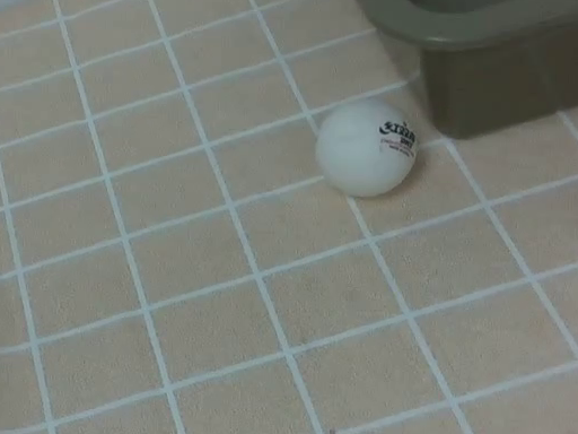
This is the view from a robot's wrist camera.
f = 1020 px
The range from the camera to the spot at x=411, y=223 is 42 cm.
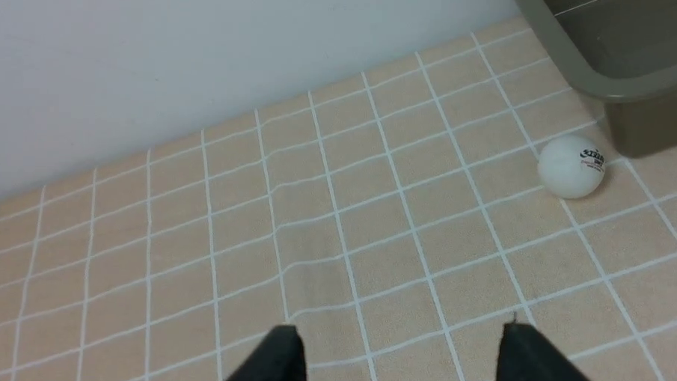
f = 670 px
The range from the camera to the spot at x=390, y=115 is 52 cm.
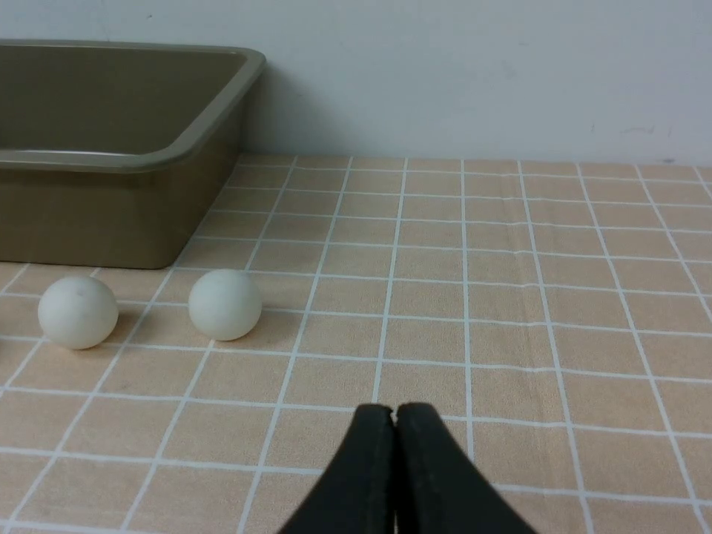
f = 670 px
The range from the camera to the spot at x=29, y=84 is 58 cm.
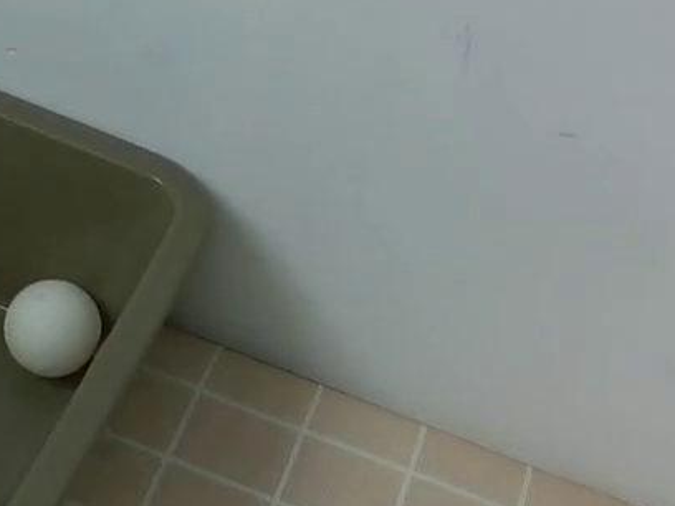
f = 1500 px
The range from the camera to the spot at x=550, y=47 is 53 cm.
